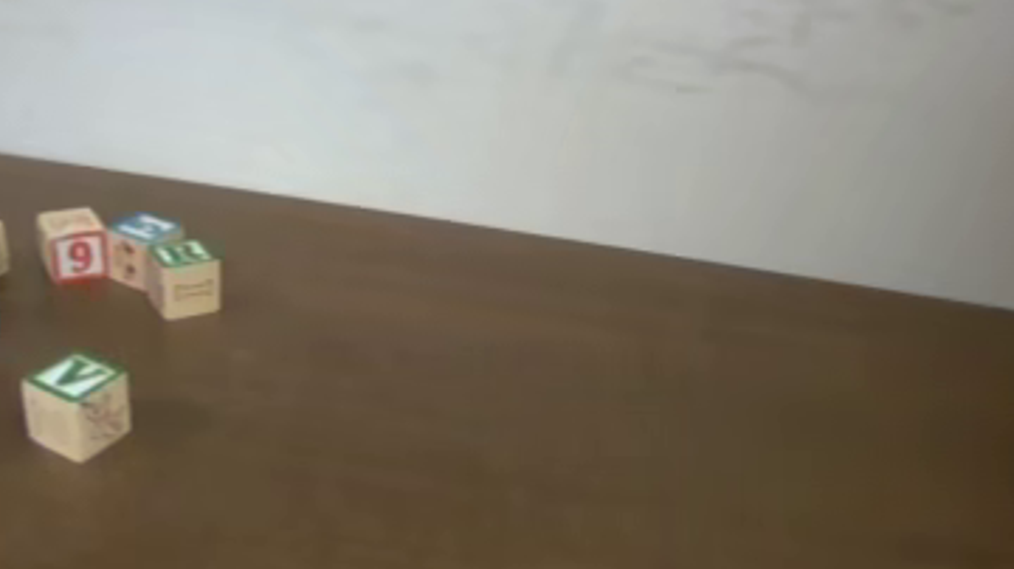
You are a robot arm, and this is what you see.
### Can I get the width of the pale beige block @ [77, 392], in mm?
It measures about 40 mm.

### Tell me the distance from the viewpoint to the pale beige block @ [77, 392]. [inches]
Looks like 14.4 in.

